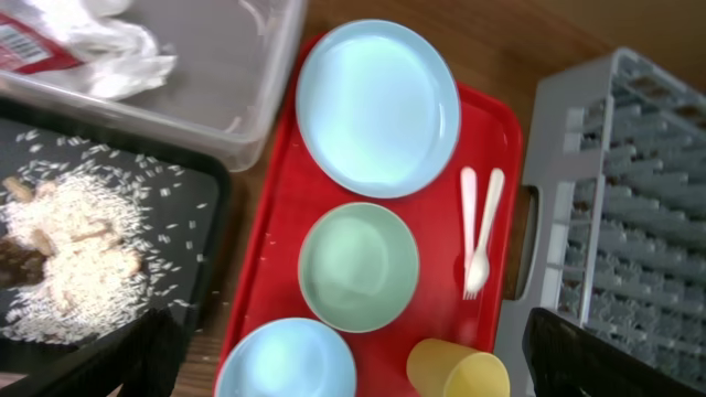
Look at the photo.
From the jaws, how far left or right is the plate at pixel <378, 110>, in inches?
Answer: Right 1.1in.
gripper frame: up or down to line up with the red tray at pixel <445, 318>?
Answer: Down.
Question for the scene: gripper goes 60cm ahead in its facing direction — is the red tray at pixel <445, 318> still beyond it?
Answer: No.
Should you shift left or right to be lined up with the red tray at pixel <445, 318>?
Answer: Right.
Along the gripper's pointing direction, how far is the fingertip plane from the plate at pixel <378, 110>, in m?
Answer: Roughly 0.325m.
